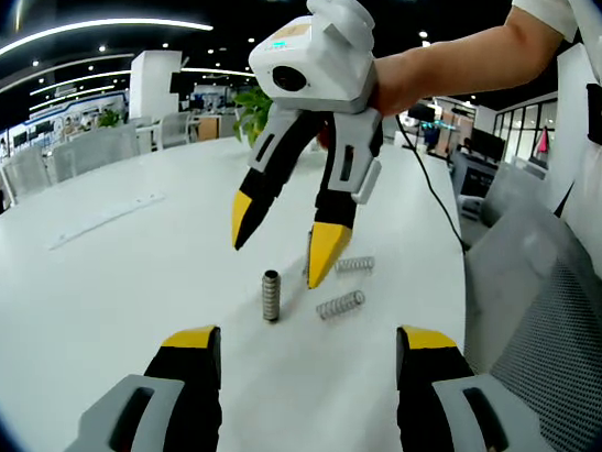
Query: Say whether point (156,95) sits closer to the lens than point (220,399) does. (yes/no)
Result: No
Query: Say whether point (156,277) sits closer to the lens than point (330,132) does. (yes/no)
Result: No
Query: Say whether point (394,258) sits closer to the lens than point (150,332) does. (yes/no)
Result: No
Query: What depth does the camera see point (236,160) at? In mm, please. Roughly is fine.
Result: Approx. 758 mm
Query: For the log: distance between point (150,332) and point (236,160)? In mm, please. Roughly is fine.
Result: Approx. 676 mm
Query: Point (394,258) is how far from point (156,95)? In mm, please. Roughly is fine.
Result: Approx. 6175 mm
